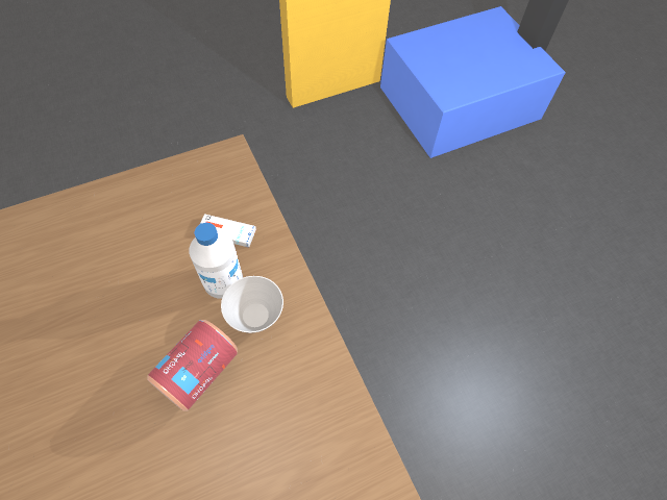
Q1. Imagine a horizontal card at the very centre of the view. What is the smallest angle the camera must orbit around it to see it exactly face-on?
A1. About 30 deg

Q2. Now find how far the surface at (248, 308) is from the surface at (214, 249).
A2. About 13.4cm

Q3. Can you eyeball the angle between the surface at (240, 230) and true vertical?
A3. About 90 deg

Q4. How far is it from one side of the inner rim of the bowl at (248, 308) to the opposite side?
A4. About 8.9cm

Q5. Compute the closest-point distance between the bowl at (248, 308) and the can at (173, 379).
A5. About 1.7cm

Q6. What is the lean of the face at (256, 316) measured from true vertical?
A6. About 90 deg

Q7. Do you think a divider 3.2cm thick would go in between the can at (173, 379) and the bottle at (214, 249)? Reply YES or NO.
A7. YES

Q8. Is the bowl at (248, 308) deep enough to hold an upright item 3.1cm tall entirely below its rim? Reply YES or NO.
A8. YES

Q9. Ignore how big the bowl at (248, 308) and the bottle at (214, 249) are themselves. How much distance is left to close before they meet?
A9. About 0.6cm

